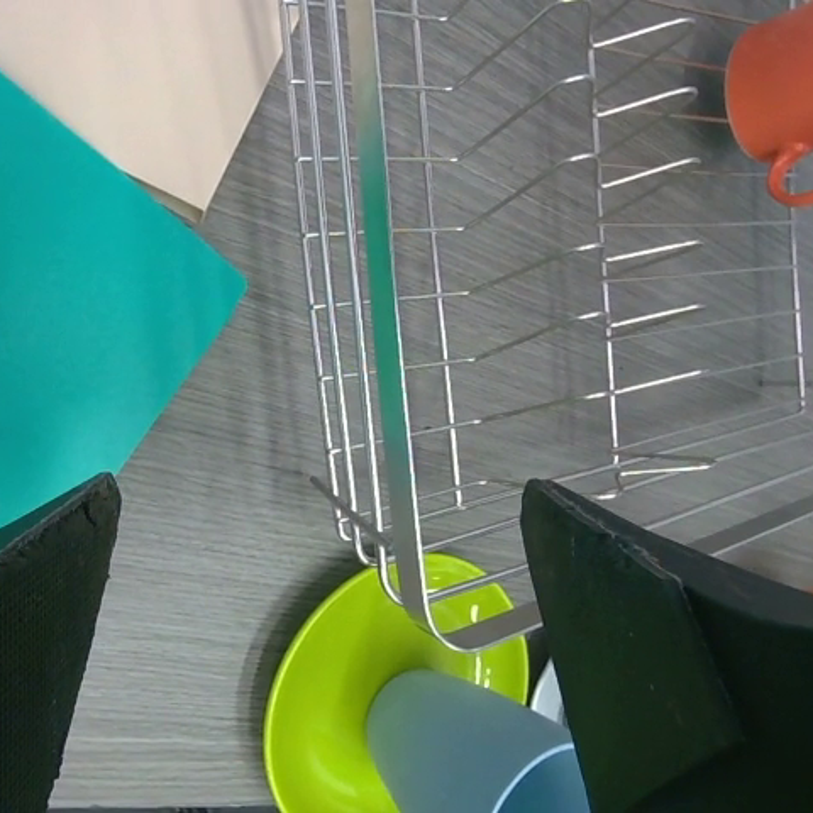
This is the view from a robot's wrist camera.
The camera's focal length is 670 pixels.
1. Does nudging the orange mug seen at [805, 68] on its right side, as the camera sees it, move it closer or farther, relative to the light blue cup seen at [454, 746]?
closer
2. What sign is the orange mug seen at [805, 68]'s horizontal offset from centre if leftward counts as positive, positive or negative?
negative
